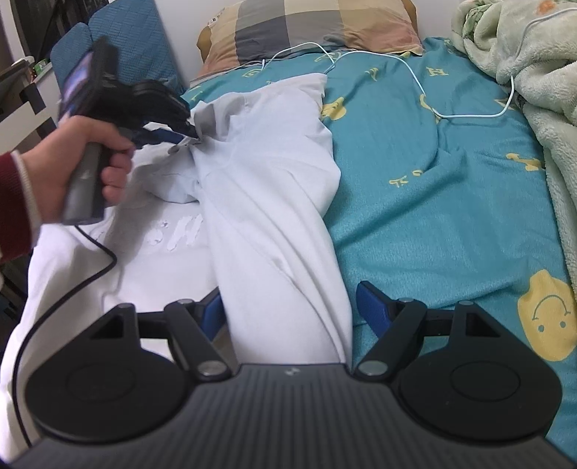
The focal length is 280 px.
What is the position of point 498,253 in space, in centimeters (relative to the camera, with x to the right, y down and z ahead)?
(16.4, 1.7, 17.0)

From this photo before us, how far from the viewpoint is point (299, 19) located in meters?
0.659

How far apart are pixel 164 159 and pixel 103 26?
1195mm

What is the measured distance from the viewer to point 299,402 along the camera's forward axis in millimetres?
49

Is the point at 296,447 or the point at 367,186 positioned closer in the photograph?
the point at 296,447

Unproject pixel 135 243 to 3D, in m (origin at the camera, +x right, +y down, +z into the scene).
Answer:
(-0.149, 0.010, 0.240)

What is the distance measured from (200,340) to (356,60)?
65.9 centimetres

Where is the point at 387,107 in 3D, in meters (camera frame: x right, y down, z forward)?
(0.142, -0.180, 0.346)

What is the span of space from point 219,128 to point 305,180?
0.584 ft

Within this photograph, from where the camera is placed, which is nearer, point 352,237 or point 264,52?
point 352,237

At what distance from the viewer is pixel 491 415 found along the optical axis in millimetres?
35

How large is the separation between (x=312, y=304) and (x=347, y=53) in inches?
27.80

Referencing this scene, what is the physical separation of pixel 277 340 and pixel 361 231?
0.109 metres

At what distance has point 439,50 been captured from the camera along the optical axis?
19.59 inches

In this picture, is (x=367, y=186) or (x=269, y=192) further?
(x=367, y=186)

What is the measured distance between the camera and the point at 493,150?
0.796ft

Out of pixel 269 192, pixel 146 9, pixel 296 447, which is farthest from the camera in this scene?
pixel 146 9

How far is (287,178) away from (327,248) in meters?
0.057

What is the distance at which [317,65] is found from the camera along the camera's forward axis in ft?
1.779

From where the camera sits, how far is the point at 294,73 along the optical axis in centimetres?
52.7

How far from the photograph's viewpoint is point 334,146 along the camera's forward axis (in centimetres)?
28.8

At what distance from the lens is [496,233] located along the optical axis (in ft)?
0.607

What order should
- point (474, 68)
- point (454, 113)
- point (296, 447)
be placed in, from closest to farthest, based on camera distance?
point (296, 447)
point (454, 113)
point (474, 68)
